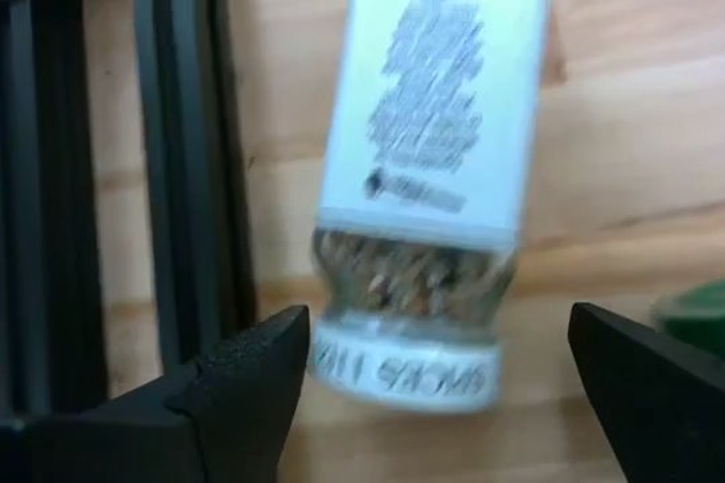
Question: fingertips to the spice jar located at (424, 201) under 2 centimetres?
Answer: no

